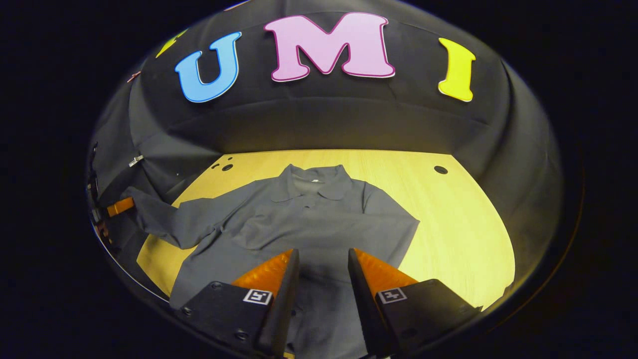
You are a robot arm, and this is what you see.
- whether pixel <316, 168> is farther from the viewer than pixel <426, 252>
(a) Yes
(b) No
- a
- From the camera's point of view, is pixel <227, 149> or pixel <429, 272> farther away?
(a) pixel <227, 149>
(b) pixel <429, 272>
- a
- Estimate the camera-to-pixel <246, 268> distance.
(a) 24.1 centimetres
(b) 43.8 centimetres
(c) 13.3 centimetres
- a
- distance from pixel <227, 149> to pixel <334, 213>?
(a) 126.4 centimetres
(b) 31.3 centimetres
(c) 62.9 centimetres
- c
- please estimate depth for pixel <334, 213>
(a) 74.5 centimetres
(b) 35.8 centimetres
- b
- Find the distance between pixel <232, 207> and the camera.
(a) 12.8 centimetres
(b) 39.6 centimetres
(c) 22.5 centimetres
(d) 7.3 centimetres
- b
